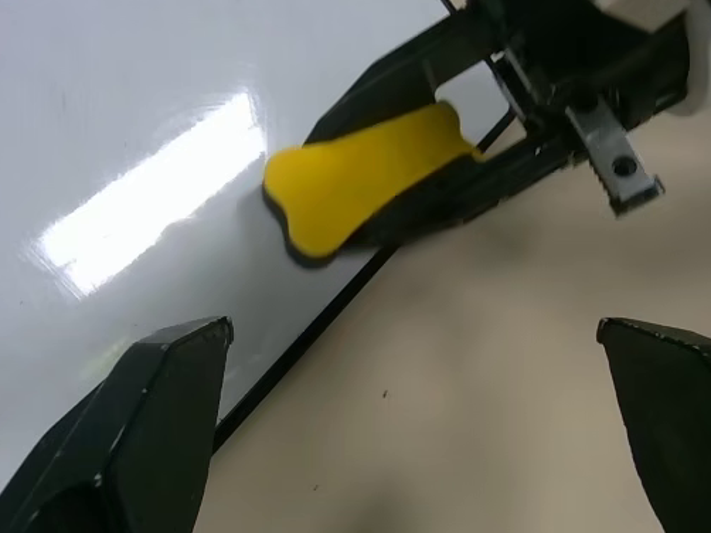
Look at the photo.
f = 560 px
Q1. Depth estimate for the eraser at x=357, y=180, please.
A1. 17.1 cm

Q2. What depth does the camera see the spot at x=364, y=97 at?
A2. 16.9 cm

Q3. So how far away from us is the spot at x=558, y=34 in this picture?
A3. 13.8 cm

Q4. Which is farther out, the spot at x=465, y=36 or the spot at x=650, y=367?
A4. The spot at x=465, y=36

